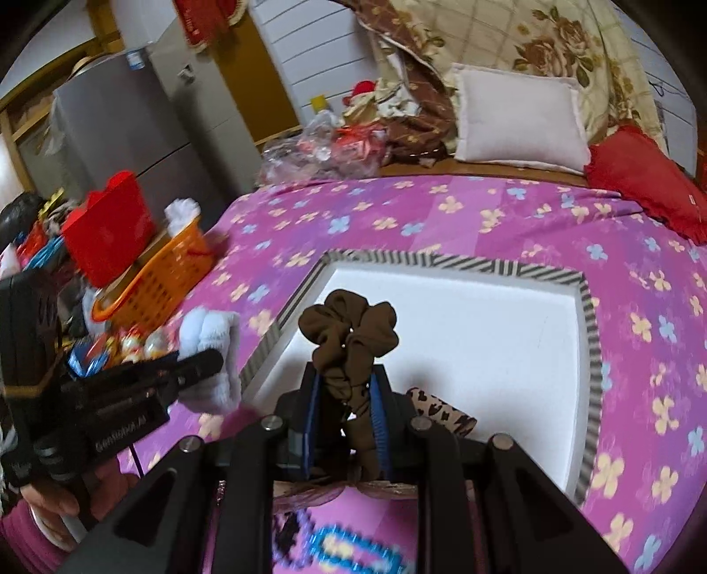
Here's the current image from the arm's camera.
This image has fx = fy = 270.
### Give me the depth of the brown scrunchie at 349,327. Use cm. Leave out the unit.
12.2

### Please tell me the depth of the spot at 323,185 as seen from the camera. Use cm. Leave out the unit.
68.3

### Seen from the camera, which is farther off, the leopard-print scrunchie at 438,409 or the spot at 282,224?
spot at 282,224

